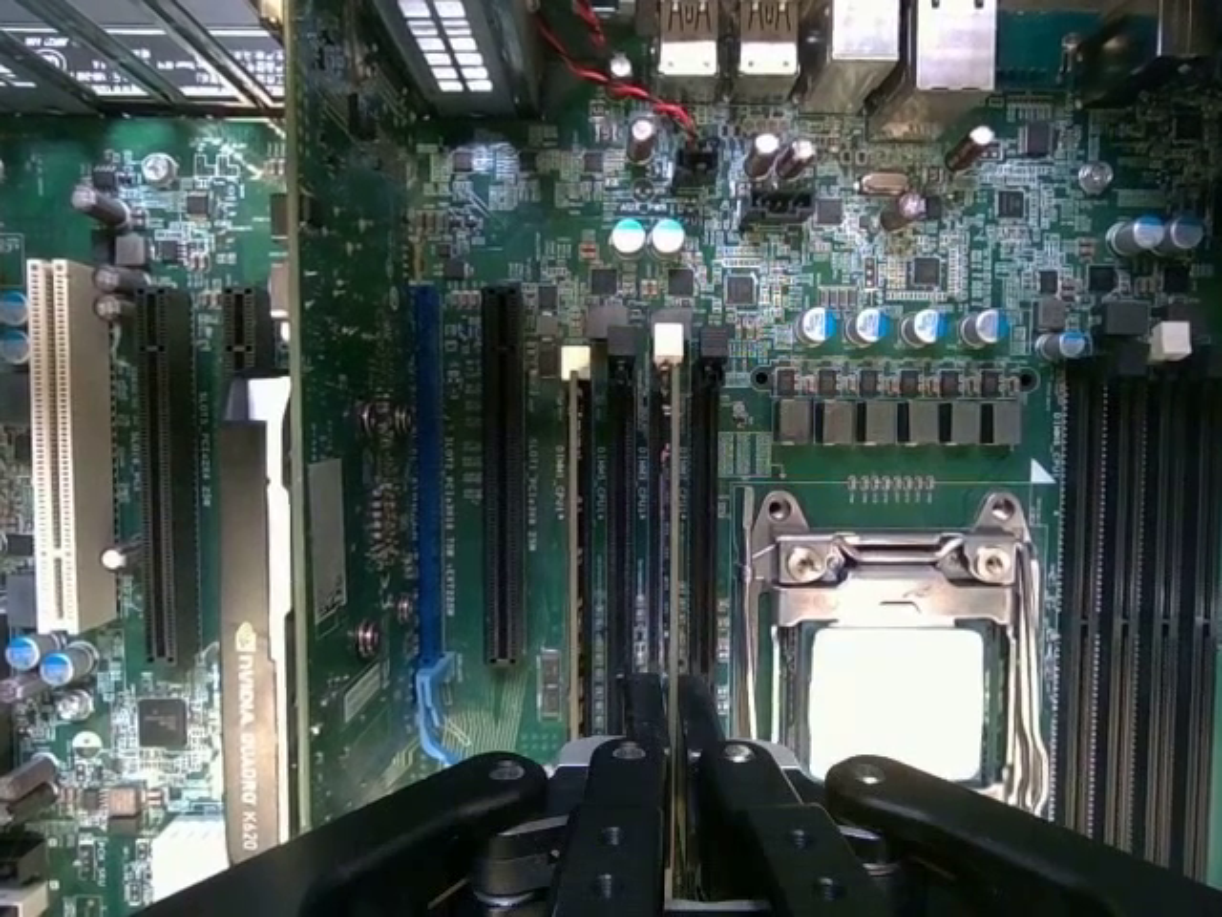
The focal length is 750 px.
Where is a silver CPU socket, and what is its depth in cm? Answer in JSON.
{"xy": [894, 660], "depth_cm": 18.2}
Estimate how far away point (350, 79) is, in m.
0.132
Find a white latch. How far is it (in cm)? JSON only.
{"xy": [669, 341], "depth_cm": 16.0}
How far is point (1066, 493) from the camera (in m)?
0.186
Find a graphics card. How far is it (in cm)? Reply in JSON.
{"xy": [252, 631], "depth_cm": 11.7}
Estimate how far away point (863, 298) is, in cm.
18.4
